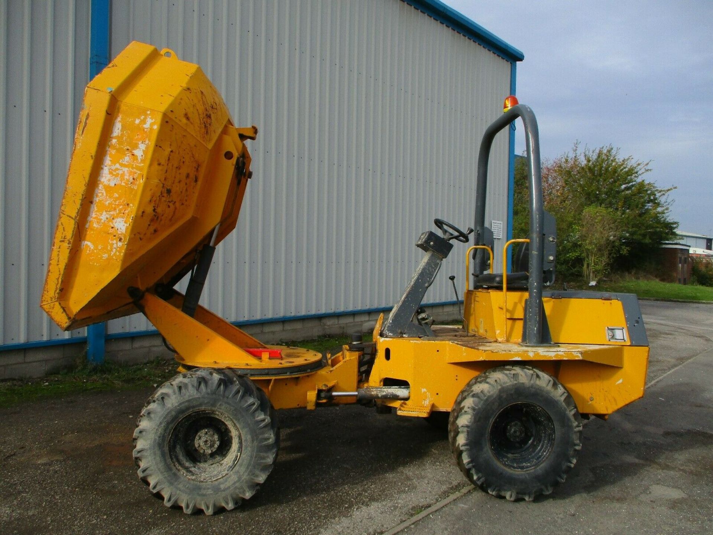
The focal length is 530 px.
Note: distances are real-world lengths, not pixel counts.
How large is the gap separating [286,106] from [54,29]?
3515 mm

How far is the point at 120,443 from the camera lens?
4.67 meters

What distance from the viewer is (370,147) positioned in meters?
10.4

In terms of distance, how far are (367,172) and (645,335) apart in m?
6.85

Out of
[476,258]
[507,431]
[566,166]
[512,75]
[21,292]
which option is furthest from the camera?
[566,166]

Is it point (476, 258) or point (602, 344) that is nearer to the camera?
point (602, 344)

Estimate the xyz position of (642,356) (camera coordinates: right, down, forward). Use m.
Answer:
(2.27, 0.70, 4.20)

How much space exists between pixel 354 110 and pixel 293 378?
707 cm

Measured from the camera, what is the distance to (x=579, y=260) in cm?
2672

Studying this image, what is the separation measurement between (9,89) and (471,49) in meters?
9.91

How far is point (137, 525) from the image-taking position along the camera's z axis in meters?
3.31

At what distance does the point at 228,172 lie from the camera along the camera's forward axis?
3916 mm

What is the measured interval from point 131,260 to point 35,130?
13.1 feet

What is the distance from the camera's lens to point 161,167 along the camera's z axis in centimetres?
349

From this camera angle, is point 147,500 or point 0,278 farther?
point 0,278

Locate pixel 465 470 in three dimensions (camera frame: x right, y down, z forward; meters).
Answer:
(0.77, 1.43, 3.73)

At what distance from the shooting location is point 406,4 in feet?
36.1

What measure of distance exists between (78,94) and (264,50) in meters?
3.06

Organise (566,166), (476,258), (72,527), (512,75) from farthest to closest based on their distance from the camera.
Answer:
(566,166), (512,75), (476,258), (72,527)

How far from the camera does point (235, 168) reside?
3.98 metres

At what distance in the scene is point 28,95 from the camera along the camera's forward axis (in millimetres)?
6246

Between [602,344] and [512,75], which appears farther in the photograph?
[512,75]

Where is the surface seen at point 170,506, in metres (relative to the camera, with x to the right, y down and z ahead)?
(-1.21, 1.56, 3.44)
